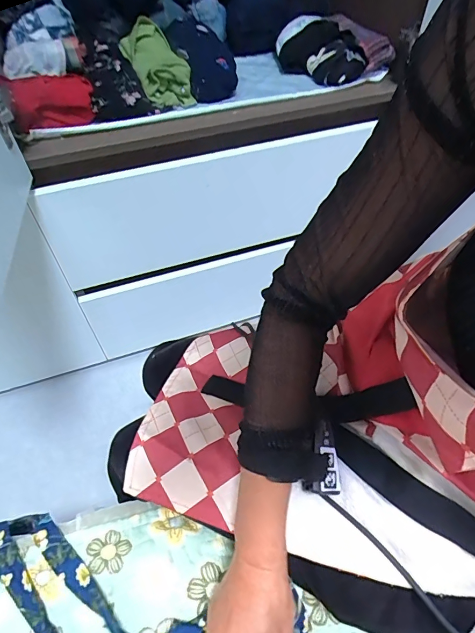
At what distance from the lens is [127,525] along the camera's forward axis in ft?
1.446

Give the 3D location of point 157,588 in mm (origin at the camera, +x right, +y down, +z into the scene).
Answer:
(-81, 274, 399)

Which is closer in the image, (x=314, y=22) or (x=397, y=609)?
(x=397, y=609)

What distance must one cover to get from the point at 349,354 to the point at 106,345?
0.759 m

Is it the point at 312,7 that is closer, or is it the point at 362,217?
the point at 362,217

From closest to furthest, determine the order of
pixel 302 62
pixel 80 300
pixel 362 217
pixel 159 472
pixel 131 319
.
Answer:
pixel 362 217, pixel 159 472, pixel 302 62, pixel 80 300, pixel 131 319

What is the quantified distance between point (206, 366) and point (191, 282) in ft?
1.555

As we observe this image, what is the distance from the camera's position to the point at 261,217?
978 mm

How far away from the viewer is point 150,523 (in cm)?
44.2

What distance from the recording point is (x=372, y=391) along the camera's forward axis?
1.302ft

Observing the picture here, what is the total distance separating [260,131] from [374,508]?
65.9cm

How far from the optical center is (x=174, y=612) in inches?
15.29

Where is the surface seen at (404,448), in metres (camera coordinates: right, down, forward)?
(0.151, 0.119, 0.357)

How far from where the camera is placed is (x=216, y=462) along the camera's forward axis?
40.7cm

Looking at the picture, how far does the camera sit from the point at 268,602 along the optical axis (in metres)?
0.311

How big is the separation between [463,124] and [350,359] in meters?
0.275

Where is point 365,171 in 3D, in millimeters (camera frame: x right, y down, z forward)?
(82, -93, 253)

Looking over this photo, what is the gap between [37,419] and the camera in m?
0.984

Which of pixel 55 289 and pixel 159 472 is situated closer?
pixel 159 472

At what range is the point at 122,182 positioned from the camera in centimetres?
71.4

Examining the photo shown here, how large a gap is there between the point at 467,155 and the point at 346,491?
11.47 inches

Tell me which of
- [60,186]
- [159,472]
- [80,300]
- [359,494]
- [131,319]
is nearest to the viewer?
[359,494]

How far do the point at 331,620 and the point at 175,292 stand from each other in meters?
0.724
